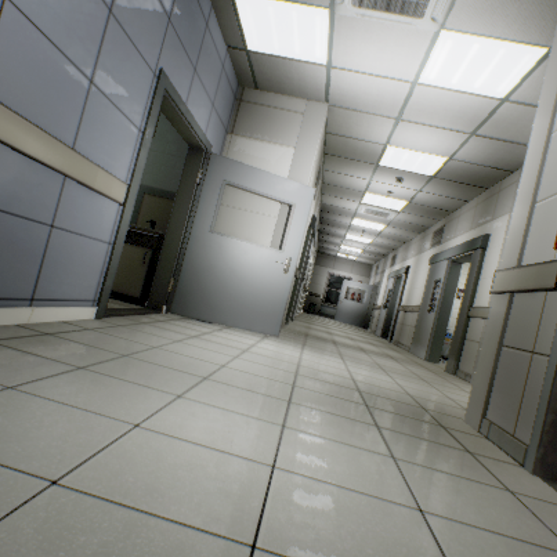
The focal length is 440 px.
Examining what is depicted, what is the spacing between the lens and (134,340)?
3147mm

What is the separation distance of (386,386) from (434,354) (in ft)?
17.7

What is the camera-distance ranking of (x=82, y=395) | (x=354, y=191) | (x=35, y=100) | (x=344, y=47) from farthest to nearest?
(x=354, y=191), (x=344, y=47), (x=35, y=100), (x=82, y=395)

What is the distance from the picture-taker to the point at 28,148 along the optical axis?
7.77 feet

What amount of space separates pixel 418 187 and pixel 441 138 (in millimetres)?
2455

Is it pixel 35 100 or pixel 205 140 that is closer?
pixel 35 100

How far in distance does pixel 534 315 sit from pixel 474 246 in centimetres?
515

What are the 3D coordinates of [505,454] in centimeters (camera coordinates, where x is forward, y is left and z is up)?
(259, -131, -102)

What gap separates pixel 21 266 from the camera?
8.65ft

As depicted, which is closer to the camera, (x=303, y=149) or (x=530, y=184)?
(x=530, y=184)

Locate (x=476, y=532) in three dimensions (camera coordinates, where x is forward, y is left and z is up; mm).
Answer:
(1402, -620, -798)

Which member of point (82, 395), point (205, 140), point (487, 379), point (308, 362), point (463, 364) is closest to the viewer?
point (82, 395)

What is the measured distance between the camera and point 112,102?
10.4ft

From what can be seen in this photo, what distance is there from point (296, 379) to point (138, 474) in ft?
6.97

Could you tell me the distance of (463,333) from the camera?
7233mm

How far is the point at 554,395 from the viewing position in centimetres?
229

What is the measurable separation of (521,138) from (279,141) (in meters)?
3.15

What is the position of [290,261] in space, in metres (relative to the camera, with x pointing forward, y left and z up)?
(5.80, -0.16, 0.22)

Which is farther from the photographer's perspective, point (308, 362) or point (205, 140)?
point (205, 140)

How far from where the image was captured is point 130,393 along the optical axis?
1910 millimetres

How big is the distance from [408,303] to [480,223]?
463 centimetres

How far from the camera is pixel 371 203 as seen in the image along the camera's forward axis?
10907 mm

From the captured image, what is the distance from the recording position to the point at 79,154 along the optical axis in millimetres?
2834
